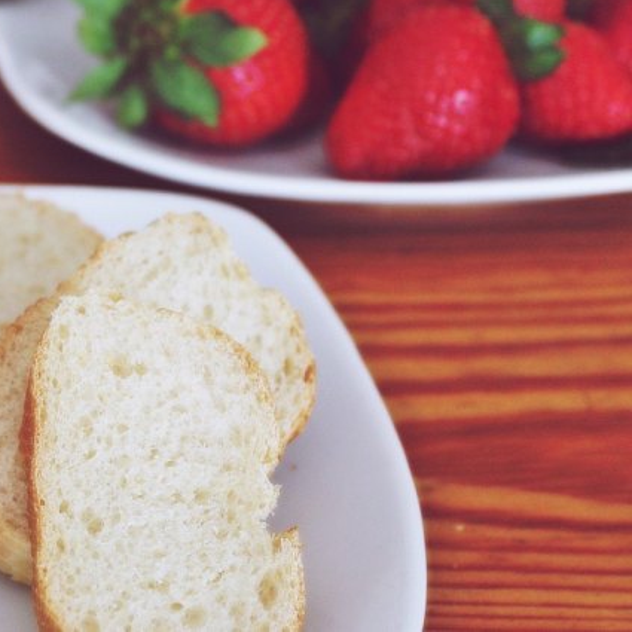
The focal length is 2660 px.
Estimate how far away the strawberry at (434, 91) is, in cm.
54.1
